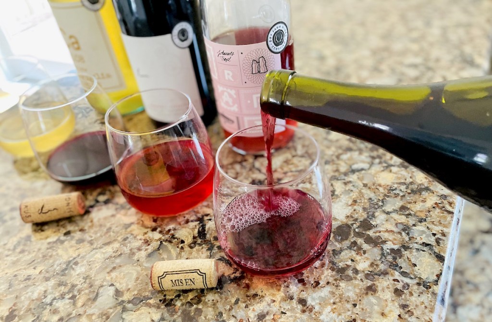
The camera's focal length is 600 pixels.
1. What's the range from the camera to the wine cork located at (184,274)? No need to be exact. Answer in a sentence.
In this image, the depth of the wine cork located at (184,274) is roughly 41 cm.
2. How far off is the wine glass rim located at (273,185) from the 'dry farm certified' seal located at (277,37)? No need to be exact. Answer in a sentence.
The distance of the 'dry farm certified' seal located at (277,37) from the wine glass rim located at (273,185) is about 14 cm.
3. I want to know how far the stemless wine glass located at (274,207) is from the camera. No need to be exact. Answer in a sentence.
The image puts the stemless wine glass located at (274,207) at a depth of 42 cm.
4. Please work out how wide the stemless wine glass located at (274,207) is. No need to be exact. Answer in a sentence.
To fit around the stemless wine glass located at (274,207), the fingers should spread 8 cm.
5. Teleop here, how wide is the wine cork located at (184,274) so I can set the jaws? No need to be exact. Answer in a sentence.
The physical width of the wine cork located at (184,274) comes out to 2 cm.
